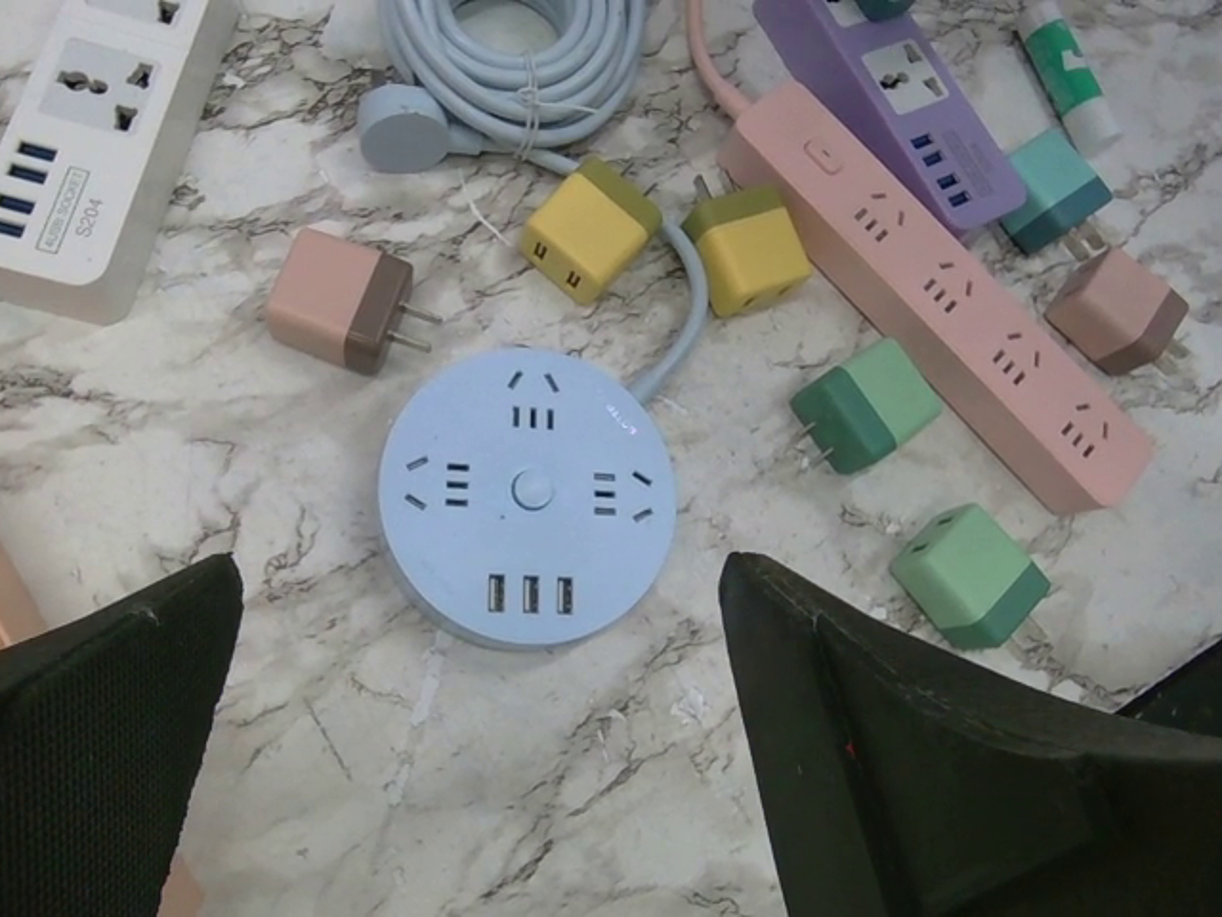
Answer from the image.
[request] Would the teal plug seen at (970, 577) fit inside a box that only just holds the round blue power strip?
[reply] Yes.
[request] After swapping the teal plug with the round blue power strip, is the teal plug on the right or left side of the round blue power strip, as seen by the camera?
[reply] Left.
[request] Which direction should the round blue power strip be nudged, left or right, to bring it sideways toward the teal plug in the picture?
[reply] Right.
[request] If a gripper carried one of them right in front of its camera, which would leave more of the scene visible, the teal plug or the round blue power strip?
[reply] The teal plug.
